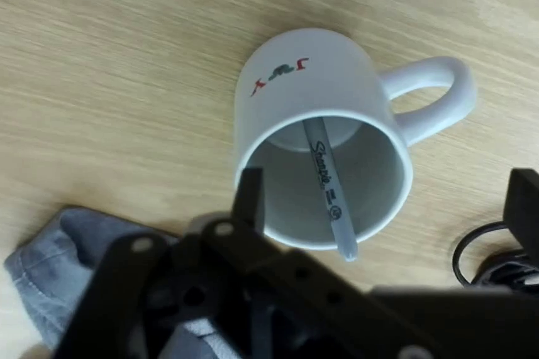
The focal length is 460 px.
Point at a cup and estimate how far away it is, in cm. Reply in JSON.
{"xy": [326, 72], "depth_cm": 23.9}
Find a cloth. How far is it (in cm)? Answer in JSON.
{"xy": [73, 256], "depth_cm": 34.2}
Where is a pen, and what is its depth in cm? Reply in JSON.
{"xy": [329, 192], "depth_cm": 25.2}
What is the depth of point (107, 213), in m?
0.36
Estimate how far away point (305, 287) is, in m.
0.09
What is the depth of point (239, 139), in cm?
23.9
